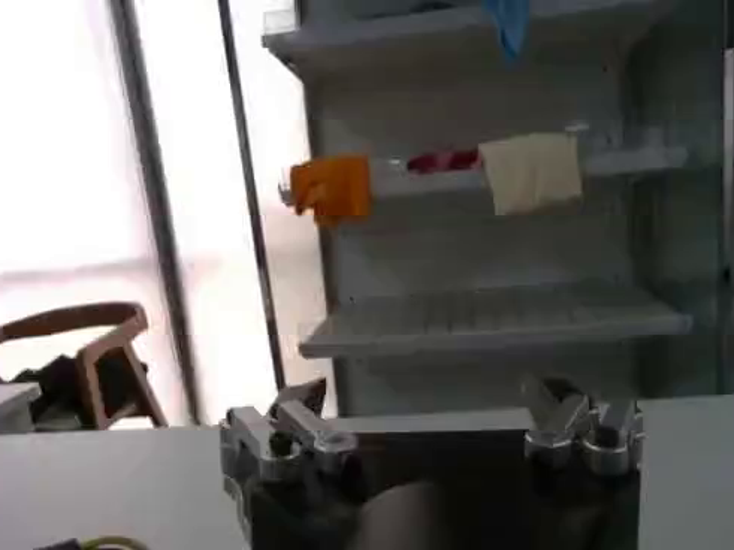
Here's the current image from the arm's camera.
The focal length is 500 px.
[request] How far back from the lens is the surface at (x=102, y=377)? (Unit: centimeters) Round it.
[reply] 169 cm
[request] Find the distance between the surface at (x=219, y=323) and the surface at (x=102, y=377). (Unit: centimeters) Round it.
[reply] 42 cm
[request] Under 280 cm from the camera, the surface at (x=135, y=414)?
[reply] Yes
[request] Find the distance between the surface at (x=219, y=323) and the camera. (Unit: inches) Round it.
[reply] 77 in
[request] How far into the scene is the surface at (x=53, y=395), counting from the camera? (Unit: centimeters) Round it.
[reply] 161 cm
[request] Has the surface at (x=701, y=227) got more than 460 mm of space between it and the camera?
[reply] Yes
